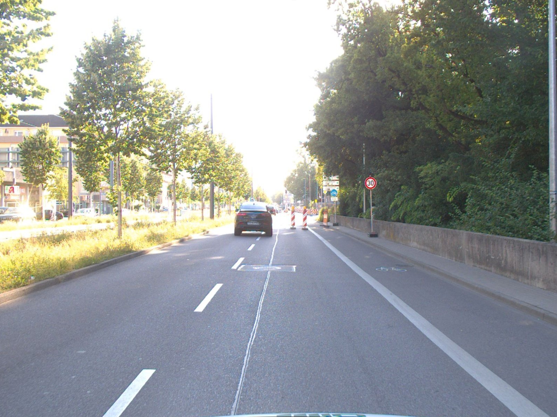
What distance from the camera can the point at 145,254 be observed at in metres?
17.3

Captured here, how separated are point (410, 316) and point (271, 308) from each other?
2075mm

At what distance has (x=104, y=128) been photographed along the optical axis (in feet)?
63.7

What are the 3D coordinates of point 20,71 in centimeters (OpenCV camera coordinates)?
(-466, -236, 1026)

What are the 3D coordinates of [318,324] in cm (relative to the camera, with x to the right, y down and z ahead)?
(53, 148, 749)

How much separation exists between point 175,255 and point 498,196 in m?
9.55

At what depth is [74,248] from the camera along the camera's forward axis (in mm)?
14868

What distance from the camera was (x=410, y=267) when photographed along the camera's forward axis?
1517cm

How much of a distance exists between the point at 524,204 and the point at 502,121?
2.59 meters

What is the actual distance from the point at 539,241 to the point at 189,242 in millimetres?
15735

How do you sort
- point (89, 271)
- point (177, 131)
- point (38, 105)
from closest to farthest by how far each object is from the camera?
point (38, 105)
point (89, 271)
point (177, 131)

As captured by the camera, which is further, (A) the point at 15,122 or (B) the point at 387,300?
(A) the point at 15,122

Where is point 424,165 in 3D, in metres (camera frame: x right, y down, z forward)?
(6.17, -1.72, 23.51)

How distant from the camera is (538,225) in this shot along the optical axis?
12257mm

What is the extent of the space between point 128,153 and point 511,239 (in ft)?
42.7

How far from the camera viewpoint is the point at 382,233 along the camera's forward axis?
27.2 meters

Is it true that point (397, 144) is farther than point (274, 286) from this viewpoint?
Yes

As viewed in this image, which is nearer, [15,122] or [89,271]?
[15,122]

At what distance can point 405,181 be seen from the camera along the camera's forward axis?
82.6ft

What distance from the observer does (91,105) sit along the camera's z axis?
19.0 meters

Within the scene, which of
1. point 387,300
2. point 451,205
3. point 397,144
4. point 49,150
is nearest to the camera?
point 387,300

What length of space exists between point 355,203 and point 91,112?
28.9 meters

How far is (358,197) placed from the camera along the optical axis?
44.7 metres
